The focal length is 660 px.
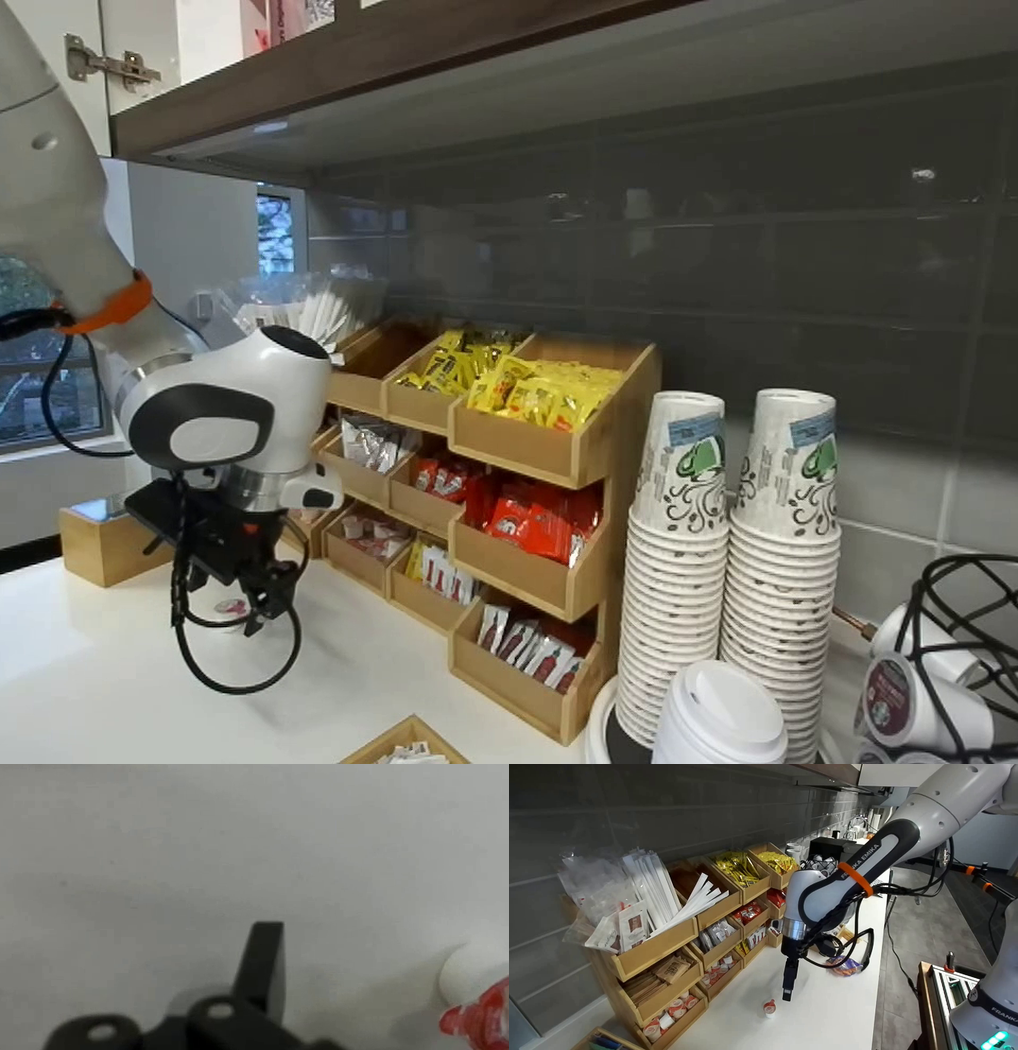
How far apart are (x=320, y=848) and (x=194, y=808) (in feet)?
0.131

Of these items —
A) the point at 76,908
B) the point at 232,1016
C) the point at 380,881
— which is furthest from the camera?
the point at 380,881

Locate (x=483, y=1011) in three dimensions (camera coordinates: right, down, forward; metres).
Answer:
(0.072, 0.033, 0.202)

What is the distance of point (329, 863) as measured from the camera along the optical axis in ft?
0.664

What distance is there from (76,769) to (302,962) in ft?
0.292

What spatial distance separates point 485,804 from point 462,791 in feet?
0.034

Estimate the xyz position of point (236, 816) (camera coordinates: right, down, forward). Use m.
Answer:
(-0.005, -0.026, 0.190)

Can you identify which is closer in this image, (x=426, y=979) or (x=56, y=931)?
(x=56, y=931)

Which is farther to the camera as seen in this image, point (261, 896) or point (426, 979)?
point (426, 979)

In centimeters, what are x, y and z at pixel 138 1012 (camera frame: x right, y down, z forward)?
(-3.4, 3.1, 20.4)

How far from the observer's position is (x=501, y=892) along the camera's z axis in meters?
0.223

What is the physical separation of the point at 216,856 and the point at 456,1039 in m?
0.119

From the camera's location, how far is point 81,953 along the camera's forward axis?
193 mm

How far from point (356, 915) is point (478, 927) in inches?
1.91

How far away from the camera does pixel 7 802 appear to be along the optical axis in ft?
0.571

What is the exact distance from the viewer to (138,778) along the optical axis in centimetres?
17.9

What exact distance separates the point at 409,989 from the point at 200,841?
9.3cm

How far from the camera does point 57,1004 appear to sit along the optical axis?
197 millimetres

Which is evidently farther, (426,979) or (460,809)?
(426,979)

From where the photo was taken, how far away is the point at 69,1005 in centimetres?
19.8

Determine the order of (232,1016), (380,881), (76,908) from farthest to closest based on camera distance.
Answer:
(380,881), (76,908), (232,1016)

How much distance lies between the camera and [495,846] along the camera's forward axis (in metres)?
0.216

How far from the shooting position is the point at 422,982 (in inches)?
9.00
